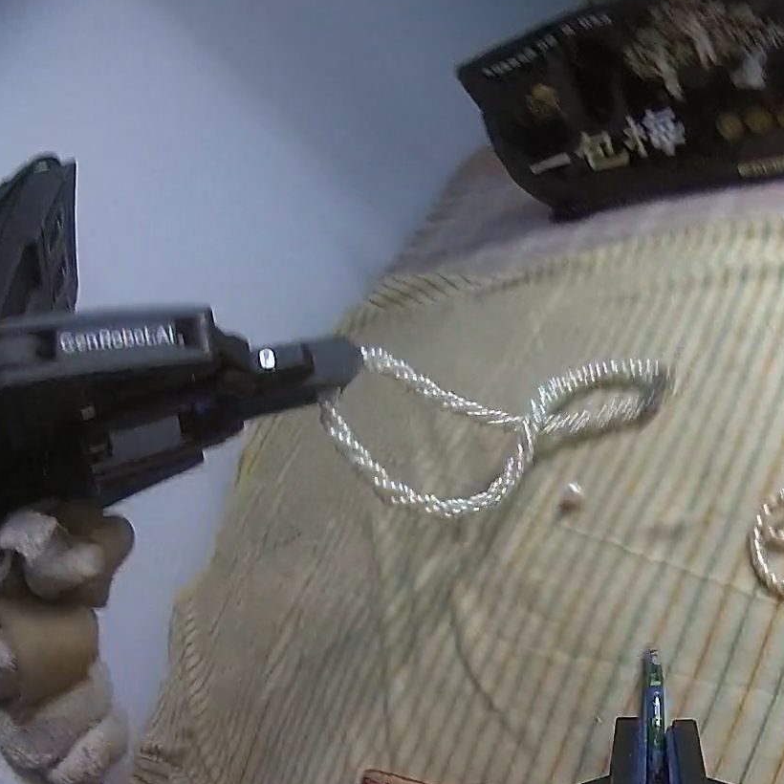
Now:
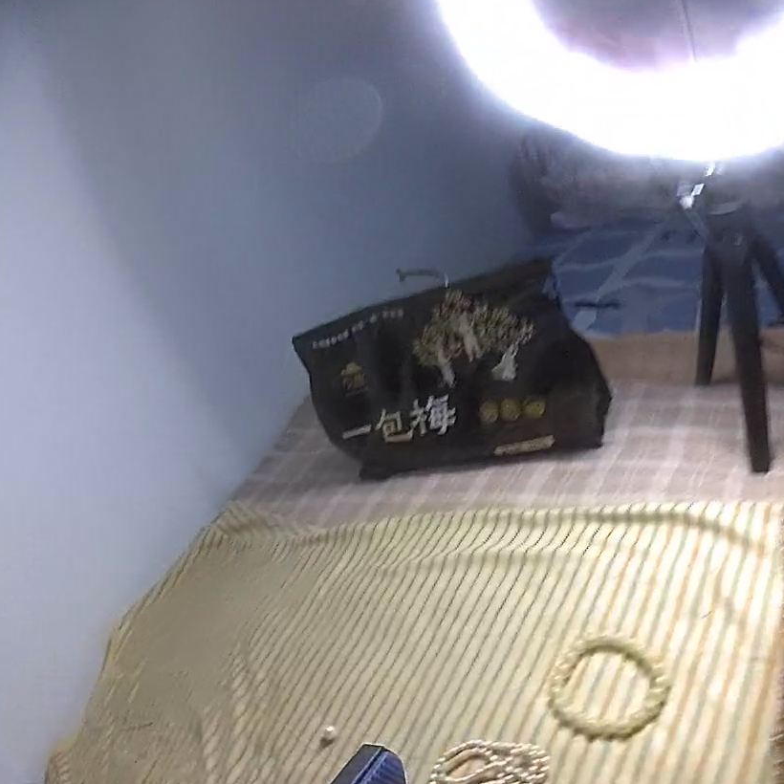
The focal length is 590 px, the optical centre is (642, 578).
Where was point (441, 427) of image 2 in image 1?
[667, 146]
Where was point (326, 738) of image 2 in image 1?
[567, 503]
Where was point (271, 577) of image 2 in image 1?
[453, 333]
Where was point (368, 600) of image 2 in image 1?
[604, 331]
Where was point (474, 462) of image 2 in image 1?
[709, 187]
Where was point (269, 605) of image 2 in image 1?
[456, 362]
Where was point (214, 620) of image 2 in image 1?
[379, 396]
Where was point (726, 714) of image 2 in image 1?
out of view
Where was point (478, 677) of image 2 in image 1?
out of view
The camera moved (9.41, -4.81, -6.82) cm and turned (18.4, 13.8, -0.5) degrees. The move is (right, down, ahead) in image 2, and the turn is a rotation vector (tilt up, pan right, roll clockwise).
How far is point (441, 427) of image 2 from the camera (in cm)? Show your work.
In image 1: (667, 146)
Lens distortion: too large to triangulate
Depth: about 43.3 cm
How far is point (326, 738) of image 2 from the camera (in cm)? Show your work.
In image 1: (567, 503)
Lens distortion: too large to triangulate
Depth: about 29.6 cm
